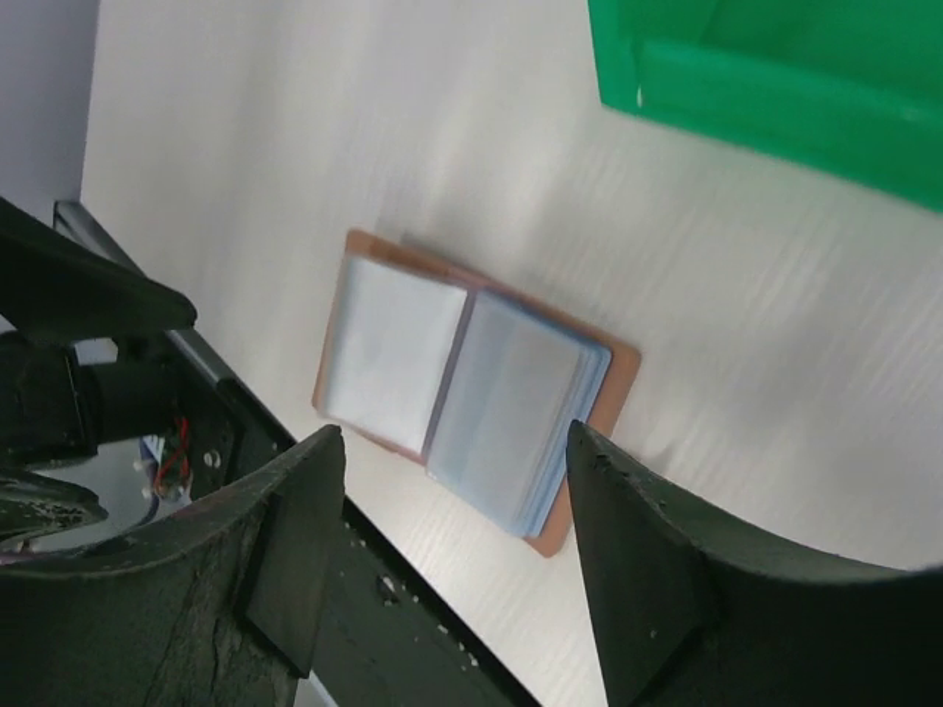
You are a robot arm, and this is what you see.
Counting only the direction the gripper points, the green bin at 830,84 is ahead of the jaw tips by 66mm.
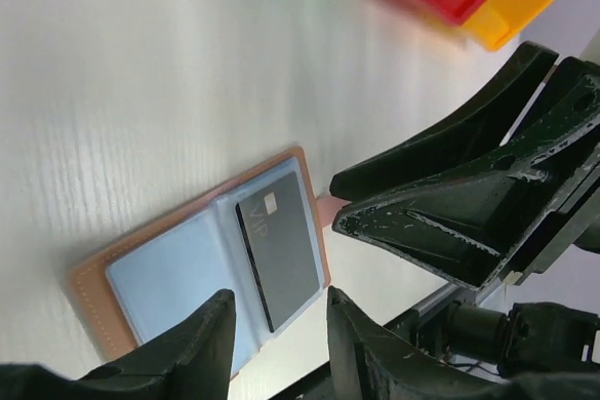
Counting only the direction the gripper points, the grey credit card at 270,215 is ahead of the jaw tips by 80mm.
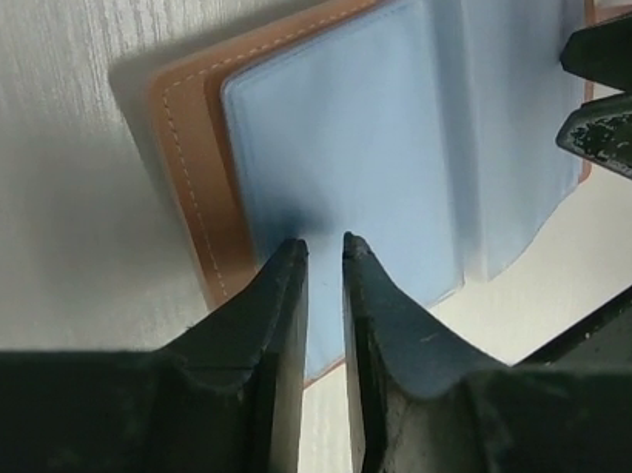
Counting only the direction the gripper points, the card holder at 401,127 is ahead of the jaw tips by 31mm.
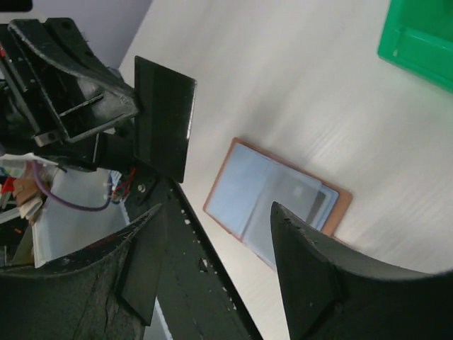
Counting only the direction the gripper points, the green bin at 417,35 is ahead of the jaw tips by 114mm.
